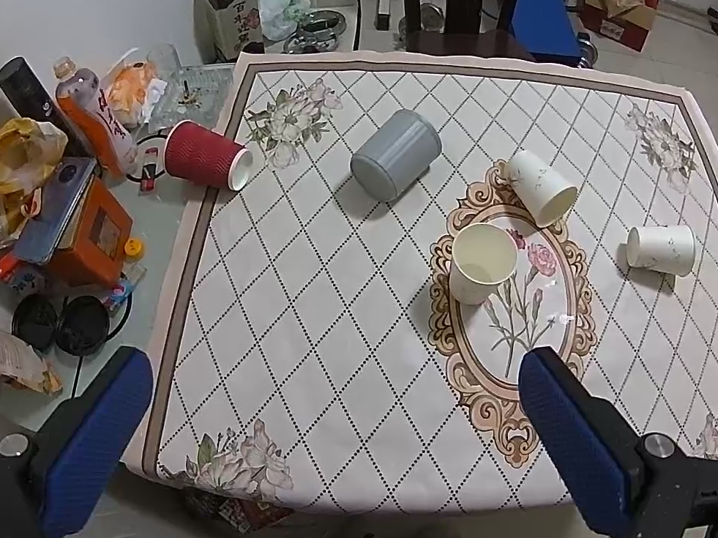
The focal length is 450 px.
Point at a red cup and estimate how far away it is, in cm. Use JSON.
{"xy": [208, 165], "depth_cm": 59.2}
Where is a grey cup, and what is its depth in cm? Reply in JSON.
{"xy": [394, 165], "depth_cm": 55.2}
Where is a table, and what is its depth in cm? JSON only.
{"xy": [299, 350], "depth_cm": 50.8}
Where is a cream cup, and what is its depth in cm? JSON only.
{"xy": [481, 262], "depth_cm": 48.1}
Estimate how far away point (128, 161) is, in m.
0.663
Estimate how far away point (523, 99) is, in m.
0.688
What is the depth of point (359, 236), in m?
0.582
